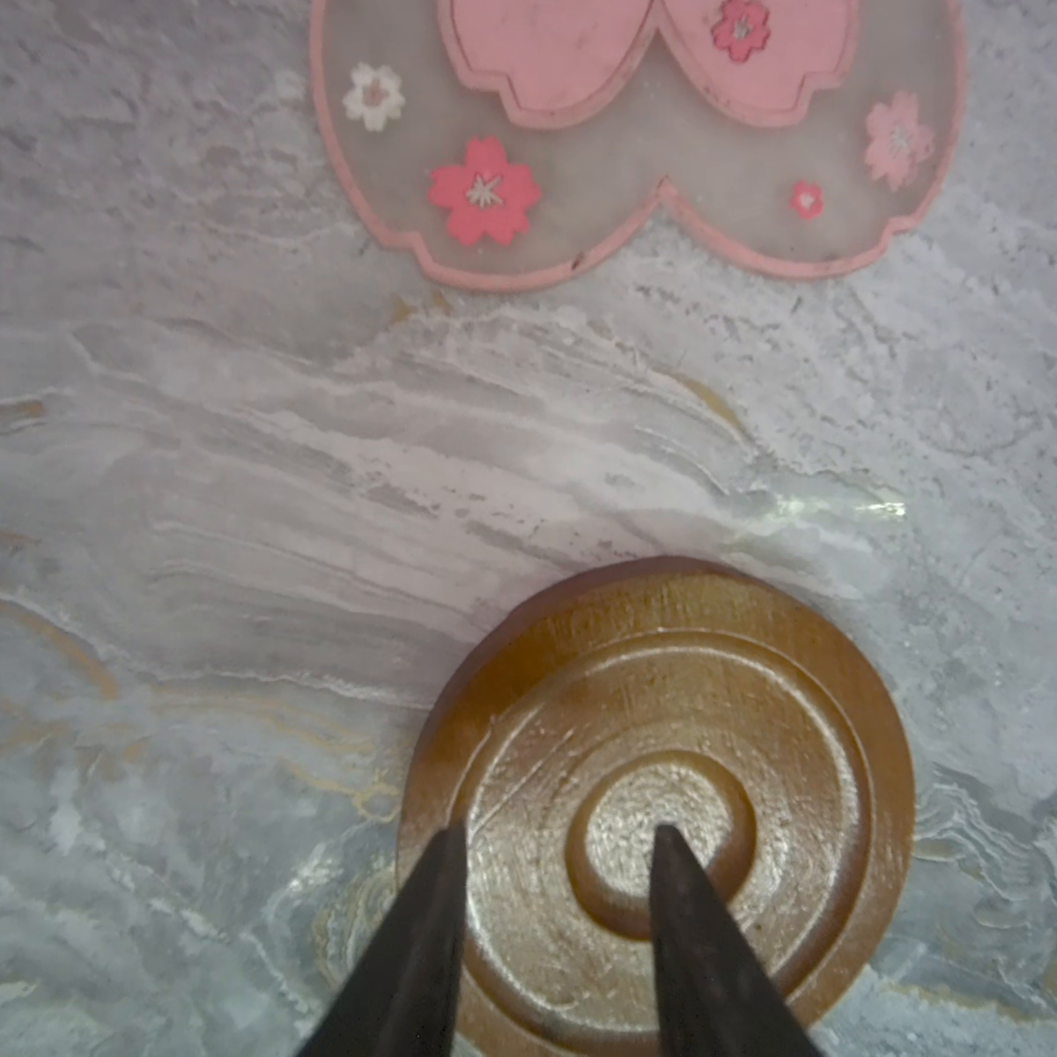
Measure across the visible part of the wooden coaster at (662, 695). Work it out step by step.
True span ≈ 10.6 cm
Edges: (398, 856), (908, 755)
Span in the image = √((908 − 398)² + (856 − 755)²) = 520 px
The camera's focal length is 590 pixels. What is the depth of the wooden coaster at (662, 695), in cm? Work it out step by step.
Depth = focal length × true span ÷ span in the image = 590 × 10.6 ÷ 520 = 12.0 cm
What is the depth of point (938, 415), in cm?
12.6
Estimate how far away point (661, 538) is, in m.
0.12
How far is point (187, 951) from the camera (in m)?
0.12
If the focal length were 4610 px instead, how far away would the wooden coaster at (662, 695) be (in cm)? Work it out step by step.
Depth = focal length × true span ÷ span in the image = 4610 × 10.6 ÷ 520 = 94.0 cm
